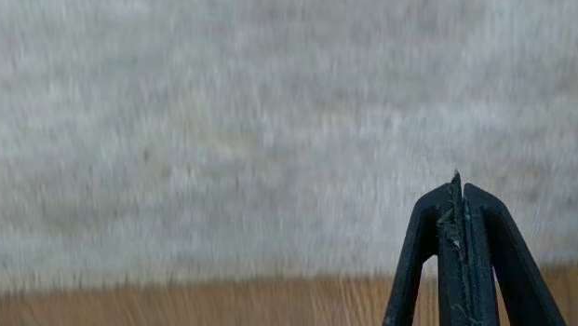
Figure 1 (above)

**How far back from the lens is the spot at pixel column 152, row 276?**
0.52m

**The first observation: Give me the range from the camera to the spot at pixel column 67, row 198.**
0.51m

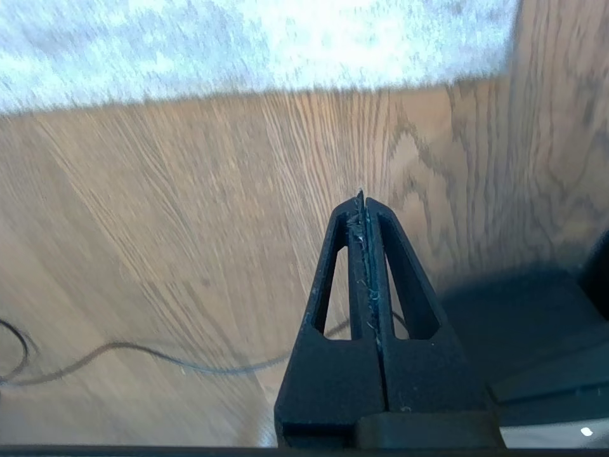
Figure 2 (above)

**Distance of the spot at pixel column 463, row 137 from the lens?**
0.42m

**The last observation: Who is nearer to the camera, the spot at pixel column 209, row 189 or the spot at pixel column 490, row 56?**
the spot at pixel column 490, row 56

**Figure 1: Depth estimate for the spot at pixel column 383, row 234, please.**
0.46m

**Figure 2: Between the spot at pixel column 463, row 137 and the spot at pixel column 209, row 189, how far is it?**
0.30m

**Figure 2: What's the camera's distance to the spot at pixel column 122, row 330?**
0.72m

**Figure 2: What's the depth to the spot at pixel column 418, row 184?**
0.47m

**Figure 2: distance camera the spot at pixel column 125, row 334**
0.73m

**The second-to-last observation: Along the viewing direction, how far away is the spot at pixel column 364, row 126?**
0.44m

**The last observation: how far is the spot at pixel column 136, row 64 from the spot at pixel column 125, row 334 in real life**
0.50m

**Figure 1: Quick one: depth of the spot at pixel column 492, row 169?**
0.43m

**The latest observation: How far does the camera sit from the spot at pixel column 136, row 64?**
0.40m

